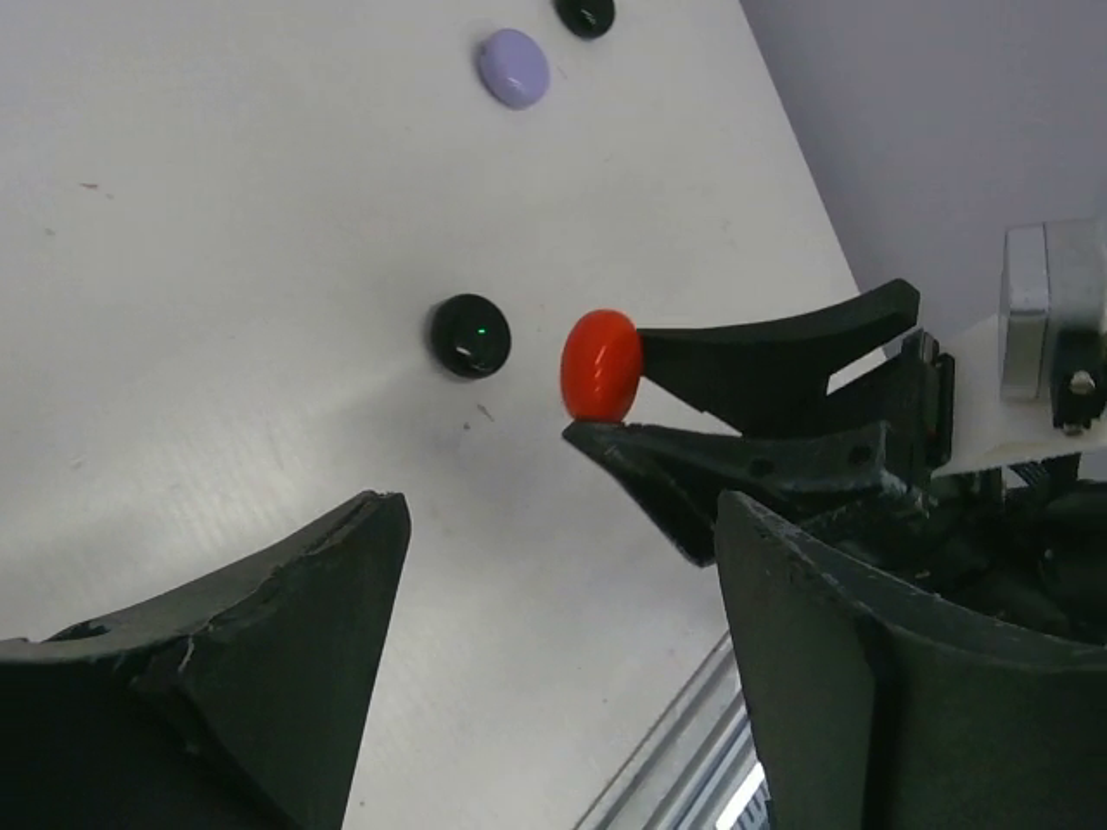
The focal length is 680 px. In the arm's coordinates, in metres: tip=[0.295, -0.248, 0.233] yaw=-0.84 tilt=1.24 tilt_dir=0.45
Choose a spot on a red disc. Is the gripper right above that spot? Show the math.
Red disc: at (601, 358)
Going straight down, the gripper lands at: (272, 554)
Error right in the picture ≈ 0.072 m
Error up in the picture ≈ 0.070 m
Picture right, in the arm's axes = (cos(yaw), sin(yaw)) = (cos(-0.84), sin(-0.84)) = (0.667, -0.745)
Picture up, in the arm's axes = (-sin(yaw), cos(yaw)) = (0.745, 0.667)
Move = error right × picture right + error up × picture up = 0.072 × (0.667, -0.745) + 0.070 × (0.745, 0.667) = (0.100, -0.007) m
Target = tip + move = (0.295, -0.248) + (0.100, -0.007) = (0.395, -0.255) m
Length of the move = √(0.100² + (-0.007)²) = 0.100 m
Lined up (within 0.02 m)? 0.100 ≥ 0.02, so no
